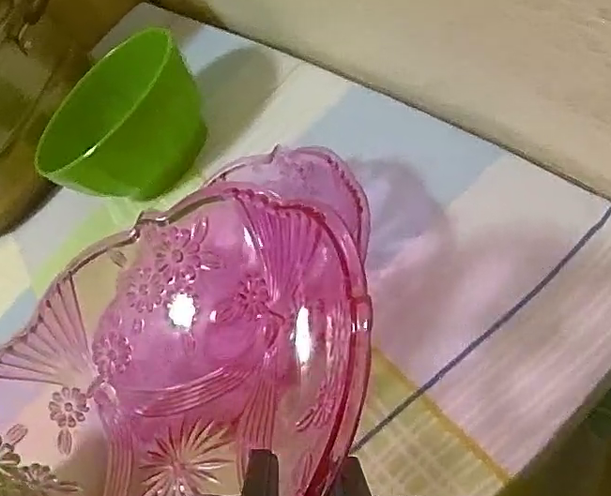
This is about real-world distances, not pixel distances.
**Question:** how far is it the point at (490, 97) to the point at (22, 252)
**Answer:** 48.9 centimetres

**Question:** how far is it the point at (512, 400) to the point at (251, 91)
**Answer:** 36.3 centimetres

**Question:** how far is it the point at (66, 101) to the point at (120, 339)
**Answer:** 42.5 centimetres

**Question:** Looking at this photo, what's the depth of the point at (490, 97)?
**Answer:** 33.5 centimetres

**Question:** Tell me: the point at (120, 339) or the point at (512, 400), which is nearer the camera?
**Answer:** the point at (120, 339)

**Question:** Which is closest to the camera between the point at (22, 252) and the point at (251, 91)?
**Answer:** the point at (251, 91)

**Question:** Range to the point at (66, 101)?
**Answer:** 58.2 centimetres

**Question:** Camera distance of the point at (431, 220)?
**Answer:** 35.7 centimetres

